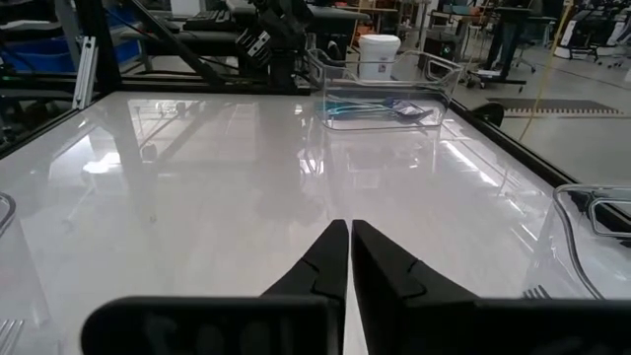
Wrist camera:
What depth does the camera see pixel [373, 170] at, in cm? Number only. 45.3
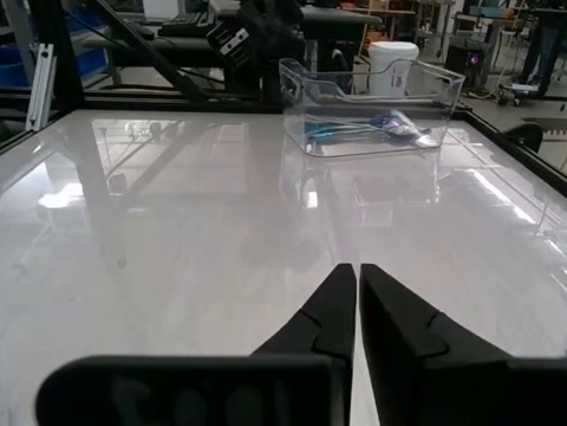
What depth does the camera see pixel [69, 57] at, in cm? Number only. 70.4
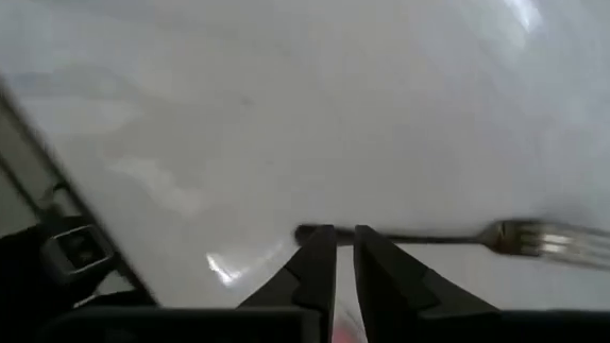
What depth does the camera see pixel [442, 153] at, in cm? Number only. 22.2
